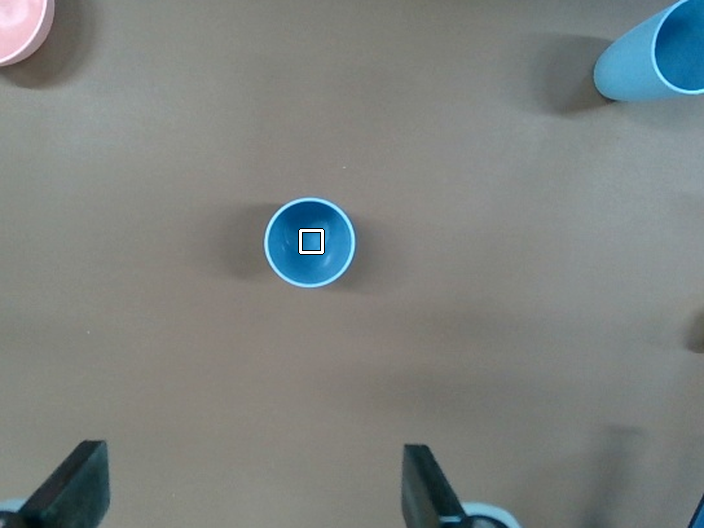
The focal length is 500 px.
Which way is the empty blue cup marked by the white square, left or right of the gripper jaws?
Right.
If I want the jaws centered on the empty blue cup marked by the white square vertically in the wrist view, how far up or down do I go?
5.0 cm up.
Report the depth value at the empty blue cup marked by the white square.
54.0 cm.
